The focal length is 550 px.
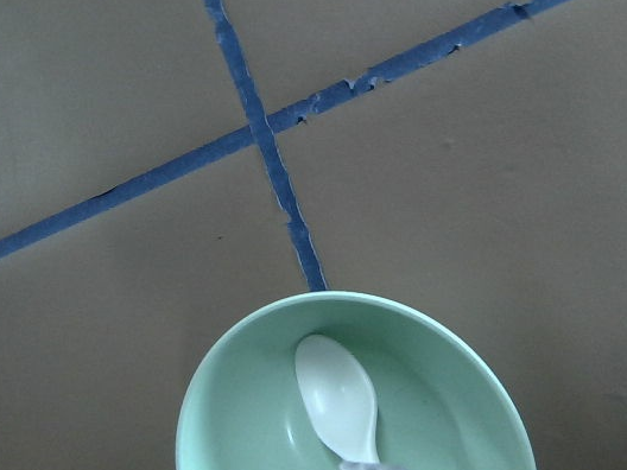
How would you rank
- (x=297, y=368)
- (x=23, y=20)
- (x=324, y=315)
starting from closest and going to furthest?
(x=324, y=315) → (x=297, y=368) → (x=23, y=20)

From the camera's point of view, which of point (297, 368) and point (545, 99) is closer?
point (545, 99)

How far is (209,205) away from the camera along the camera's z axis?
278mm

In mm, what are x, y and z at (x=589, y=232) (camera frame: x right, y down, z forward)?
(116, -1, 227)

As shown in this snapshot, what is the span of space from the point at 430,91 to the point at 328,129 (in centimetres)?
5.0

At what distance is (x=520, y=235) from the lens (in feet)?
0.770

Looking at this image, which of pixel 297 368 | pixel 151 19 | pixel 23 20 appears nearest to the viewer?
pixel 297 368

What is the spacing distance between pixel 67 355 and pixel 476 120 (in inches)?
9.76

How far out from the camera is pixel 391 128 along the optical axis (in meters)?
0.249

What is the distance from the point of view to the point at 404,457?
0.238 meters

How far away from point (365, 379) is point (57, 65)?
0.234 metres

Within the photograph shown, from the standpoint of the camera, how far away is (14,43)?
31.0 centimetres

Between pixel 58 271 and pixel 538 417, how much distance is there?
25.4cm

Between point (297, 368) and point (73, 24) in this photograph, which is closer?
point (297, 368)

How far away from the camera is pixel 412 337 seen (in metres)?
0.219

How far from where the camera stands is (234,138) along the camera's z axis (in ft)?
0.892

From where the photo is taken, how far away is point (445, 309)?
245 mm

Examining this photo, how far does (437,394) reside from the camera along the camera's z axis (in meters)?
0.232

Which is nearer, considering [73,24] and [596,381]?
[596,381]

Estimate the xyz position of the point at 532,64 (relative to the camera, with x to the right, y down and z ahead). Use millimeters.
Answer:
(94, -73, 230)

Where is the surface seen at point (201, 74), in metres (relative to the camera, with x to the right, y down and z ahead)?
(-0.057, -0.081, 0.276)

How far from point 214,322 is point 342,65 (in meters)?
0.141

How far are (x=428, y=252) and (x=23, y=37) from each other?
0.253 meters
